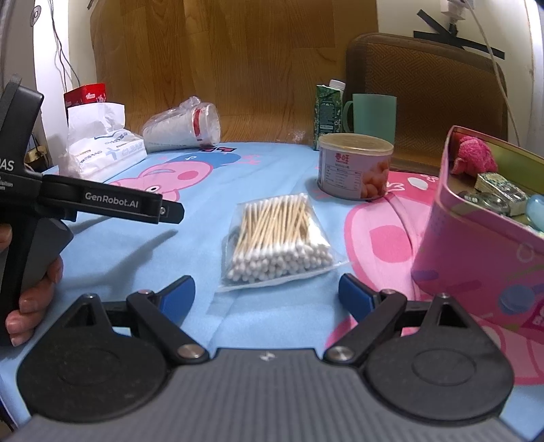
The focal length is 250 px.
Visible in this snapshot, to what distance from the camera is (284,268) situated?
0.159 m

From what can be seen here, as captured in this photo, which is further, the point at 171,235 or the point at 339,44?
the point at 339,44

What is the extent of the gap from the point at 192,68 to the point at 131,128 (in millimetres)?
261

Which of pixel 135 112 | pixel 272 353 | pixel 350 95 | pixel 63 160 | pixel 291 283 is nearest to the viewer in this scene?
pixel 272 353

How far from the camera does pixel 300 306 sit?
0.148 metres

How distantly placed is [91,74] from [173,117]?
45.7 centimetres

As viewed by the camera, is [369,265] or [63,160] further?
[63,160]

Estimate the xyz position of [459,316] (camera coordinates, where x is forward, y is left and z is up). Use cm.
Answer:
(6.5, -6.8, -3.4)

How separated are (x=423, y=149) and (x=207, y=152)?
41.6cm

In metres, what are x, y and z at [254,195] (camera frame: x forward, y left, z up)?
(0.276, 0.010, 0.026)

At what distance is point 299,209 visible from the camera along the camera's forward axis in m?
0.185

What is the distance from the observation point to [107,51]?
1.681ft

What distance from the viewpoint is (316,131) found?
0.433m

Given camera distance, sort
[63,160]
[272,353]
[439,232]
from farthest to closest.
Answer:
1. [63,160]
2. [439,232]
3. [272,353]

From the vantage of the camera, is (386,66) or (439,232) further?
(386,66)

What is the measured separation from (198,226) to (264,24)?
44.2cm

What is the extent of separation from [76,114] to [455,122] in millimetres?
673

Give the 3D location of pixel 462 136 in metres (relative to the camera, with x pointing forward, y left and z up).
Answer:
(0.289, -0.306, 0.127)

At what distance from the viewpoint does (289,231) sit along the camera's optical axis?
0.172m

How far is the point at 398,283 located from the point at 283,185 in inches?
7.06

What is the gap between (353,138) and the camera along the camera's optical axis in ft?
0.920

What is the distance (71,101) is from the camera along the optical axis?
430 mm

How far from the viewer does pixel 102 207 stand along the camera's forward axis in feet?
0.429
